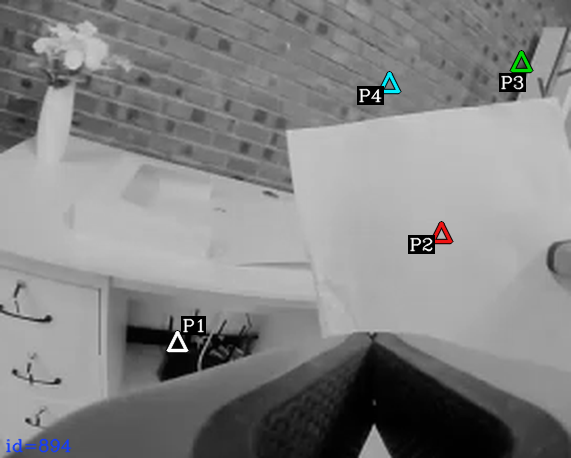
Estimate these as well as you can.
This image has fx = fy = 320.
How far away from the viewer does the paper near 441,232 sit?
7.7 inches
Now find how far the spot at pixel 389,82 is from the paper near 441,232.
43.1 inches
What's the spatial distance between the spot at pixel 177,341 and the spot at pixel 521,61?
80.8 inches
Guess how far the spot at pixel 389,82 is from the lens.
42.9 inches
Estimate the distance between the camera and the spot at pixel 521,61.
46.0 inches
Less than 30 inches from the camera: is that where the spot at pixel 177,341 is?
No
